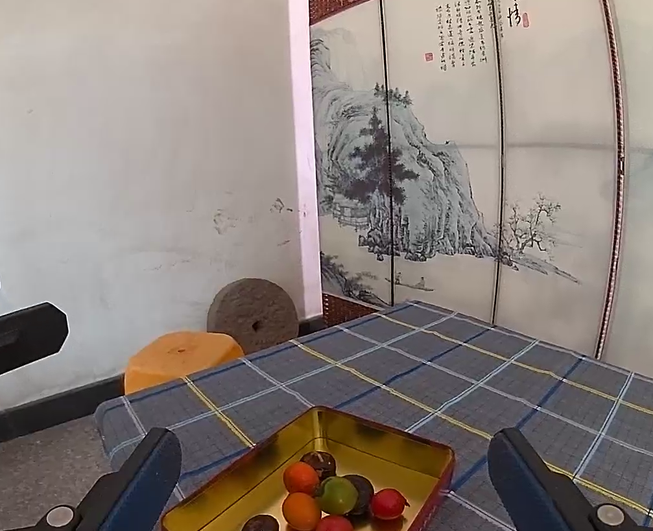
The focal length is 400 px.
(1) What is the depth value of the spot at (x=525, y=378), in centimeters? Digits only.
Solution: 55.7
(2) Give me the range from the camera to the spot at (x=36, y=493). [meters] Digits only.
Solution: 0.975
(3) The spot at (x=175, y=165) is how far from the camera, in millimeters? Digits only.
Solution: 1638
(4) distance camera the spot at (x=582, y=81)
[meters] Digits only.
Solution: 0.824
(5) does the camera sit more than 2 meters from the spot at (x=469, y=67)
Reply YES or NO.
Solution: NO.
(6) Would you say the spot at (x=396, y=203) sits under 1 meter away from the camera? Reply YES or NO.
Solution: NO.
